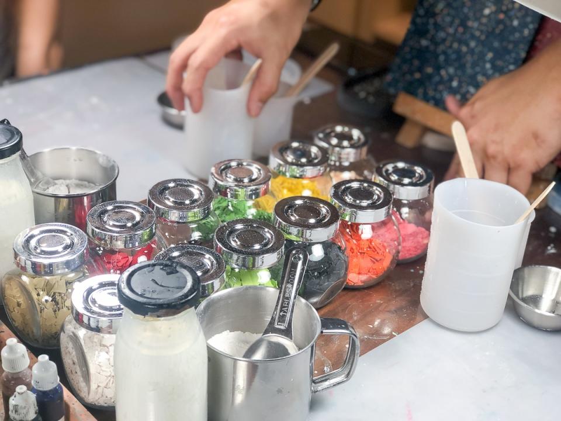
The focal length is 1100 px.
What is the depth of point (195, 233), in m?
0.778
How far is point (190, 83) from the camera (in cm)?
92.8
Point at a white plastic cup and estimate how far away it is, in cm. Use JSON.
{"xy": [472, 252], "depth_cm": 74.9}
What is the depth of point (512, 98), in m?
0.898
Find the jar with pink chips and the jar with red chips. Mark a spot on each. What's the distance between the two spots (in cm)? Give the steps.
Jar with pink chips: at (409, 203), depth ~ 85.1 cm
Jar with red chips: at (366, 230), depth ~ 80.0 cm
Offset in the image plane ~ 4.2 cm
Depth offset = 85.1 - 80.0 = 5.1 cm
Total distance = sqrt(offset in the image plane**2 + depth offset**2) = sqrt(4.2**2 + 5.1**2) = 6.6 cm
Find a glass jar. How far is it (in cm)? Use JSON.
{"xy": [92, 341], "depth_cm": 67.1}
